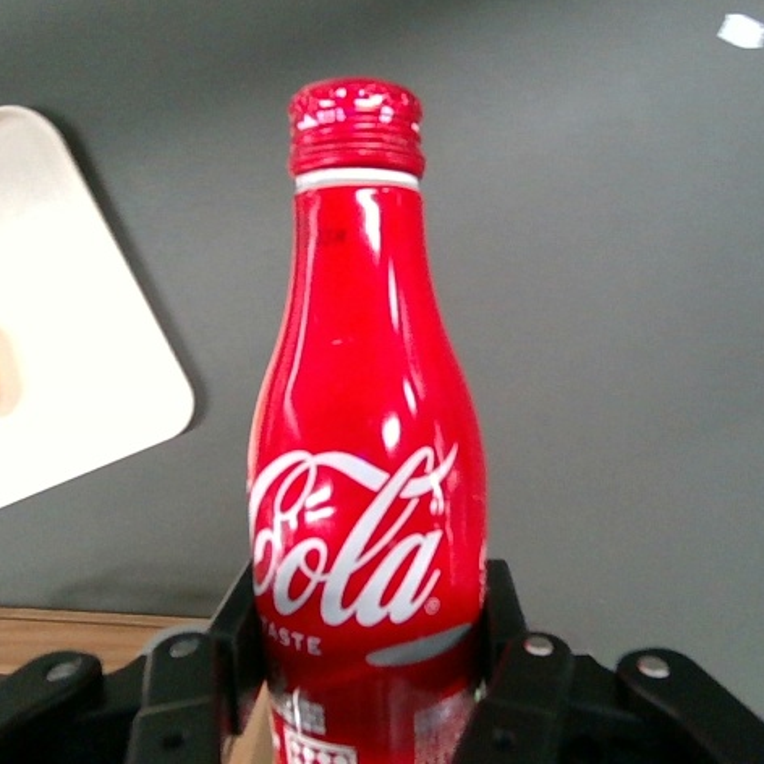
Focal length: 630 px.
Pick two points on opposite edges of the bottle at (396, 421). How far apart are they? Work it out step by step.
True span: about 4.3 cm
Endpoints: (254, 421), (476, 421)
Span in pixels = 476 - 254 = 222 px
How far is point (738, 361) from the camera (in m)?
0.511
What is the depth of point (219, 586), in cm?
54.5
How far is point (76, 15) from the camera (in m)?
0.434
